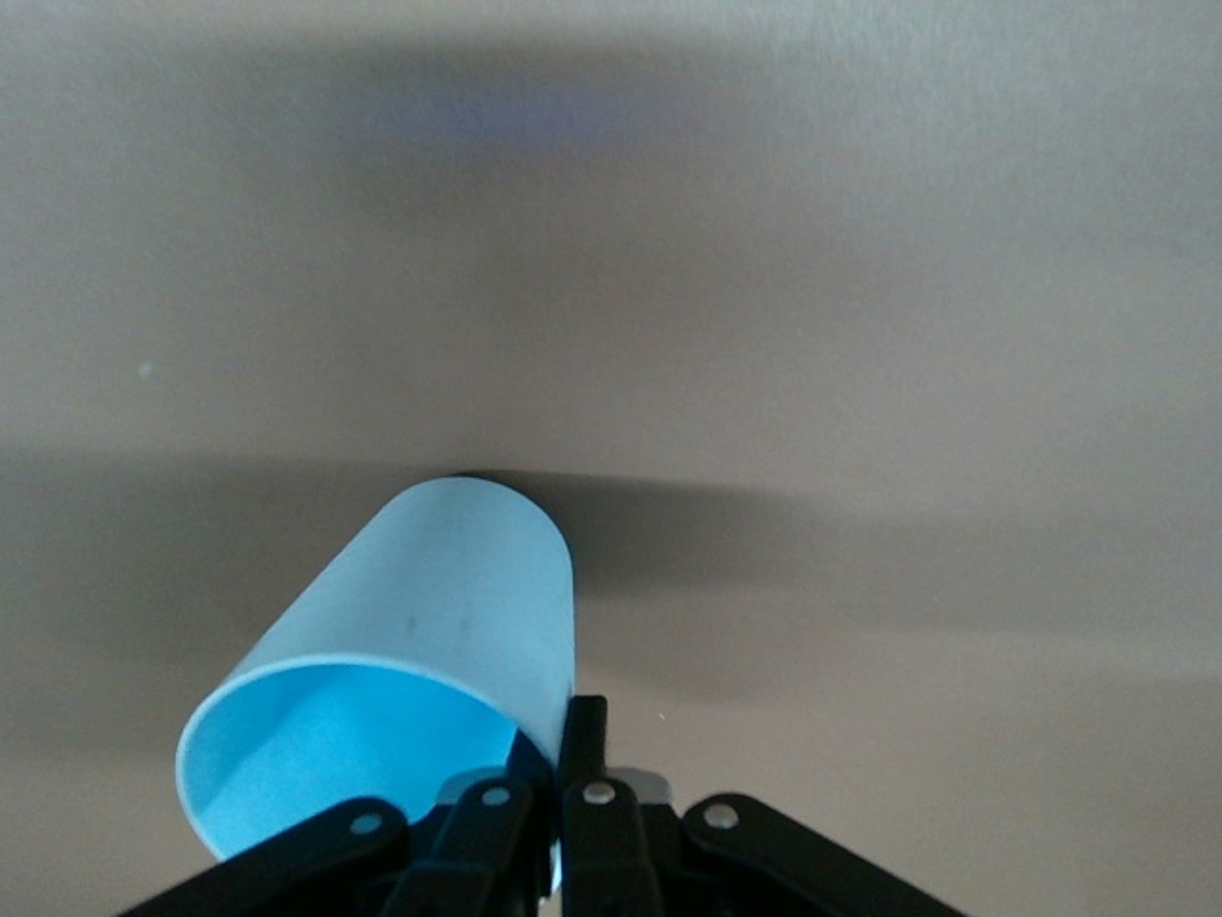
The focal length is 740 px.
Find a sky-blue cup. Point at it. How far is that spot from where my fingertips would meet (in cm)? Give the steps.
Where the fingertips would meet: pixel (566, 730), depth ≈ 16.4 cm
Sky-blue cup: pixel (308, 730), depth ≈ 18.1 cm
Ahead = object depth - fingertip depth = 18.1 - 16.4 = 1.7 cm
Right of the fingertips ≈ -6.5 cm
Down from the fingertips ≈ 0.7 cm
Total distance = √(ahead² + right² + down²) = √(1.7² + (-6.5)² + 0.7²) = 6.8 cm
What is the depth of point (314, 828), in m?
0.108
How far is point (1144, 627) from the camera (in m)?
0.213
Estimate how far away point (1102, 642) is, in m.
0.217
